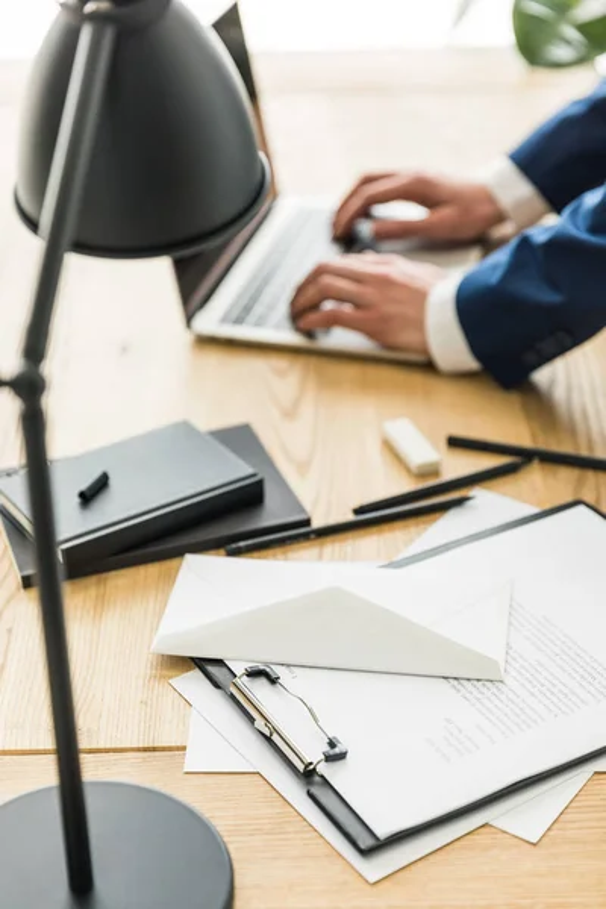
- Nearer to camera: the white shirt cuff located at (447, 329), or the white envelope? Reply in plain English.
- The white shirt cuff located at (447, 329) and the white envelope differ in depth, and the closer of them is the white envelope.
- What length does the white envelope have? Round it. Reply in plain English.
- The real-world length of the white envelope comes to approximately 0.2 m.
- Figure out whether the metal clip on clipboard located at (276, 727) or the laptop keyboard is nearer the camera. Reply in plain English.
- Of the metal clip on clipboard located at (276, 727) and the laptop keyboard, the one nearer the lens is the metal clip on clipboard.
